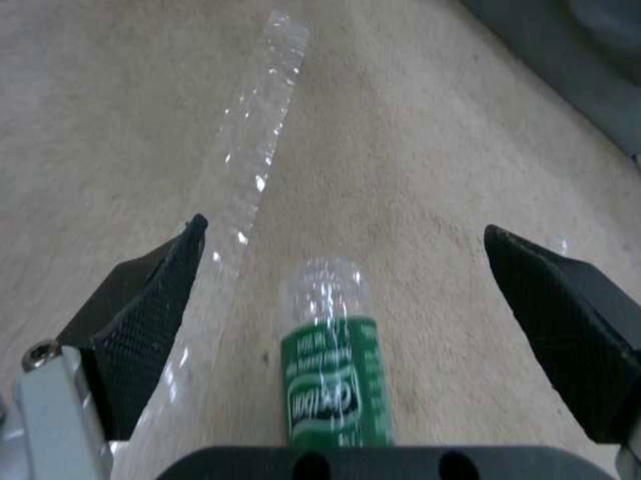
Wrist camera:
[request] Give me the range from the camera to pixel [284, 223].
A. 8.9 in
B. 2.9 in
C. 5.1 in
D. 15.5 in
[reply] A
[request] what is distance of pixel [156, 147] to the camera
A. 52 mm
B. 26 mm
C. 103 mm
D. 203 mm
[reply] D
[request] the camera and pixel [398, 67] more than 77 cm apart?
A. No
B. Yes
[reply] A
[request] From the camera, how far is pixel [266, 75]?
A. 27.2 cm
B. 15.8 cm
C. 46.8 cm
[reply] A
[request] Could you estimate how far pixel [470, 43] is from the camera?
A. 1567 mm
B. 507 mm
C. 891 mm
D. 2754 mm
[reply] B
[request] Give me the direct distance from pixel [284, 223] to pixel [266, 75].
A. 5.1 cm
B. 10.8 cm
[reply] B
